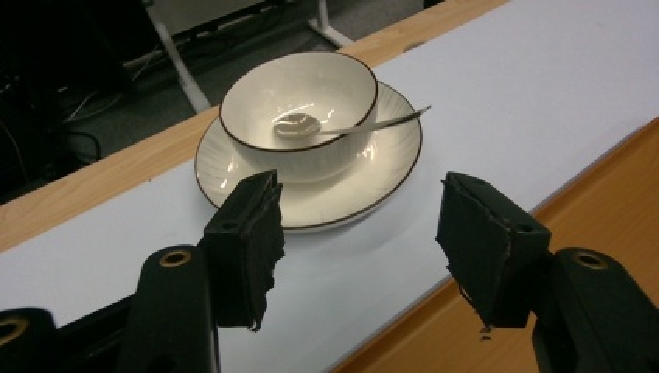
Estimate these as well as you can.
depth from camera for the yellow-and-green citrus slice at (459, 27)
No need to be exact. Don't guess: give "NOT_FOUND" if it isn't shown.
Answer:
NOT_FOUND
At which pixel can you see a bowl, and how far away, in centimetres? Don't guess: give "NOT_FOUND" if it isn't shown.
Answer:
(311, 87), 28 centimeters
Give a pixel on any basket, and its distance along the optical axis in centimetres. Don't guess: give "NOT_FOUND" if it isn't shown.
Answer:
NOT_FOUND
